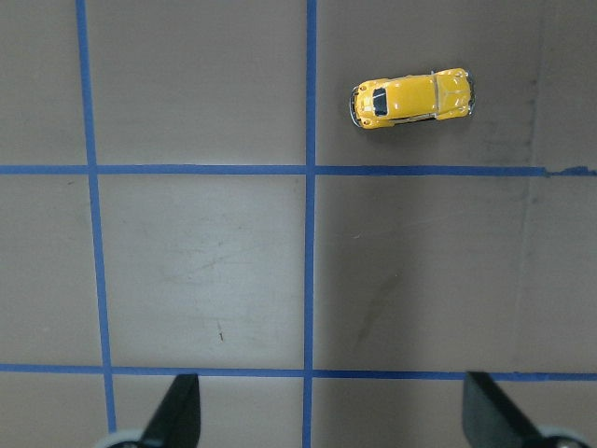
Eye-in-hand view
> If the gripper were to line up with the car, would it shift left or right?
Right
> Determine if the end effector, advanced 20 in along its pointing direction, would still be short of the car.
No
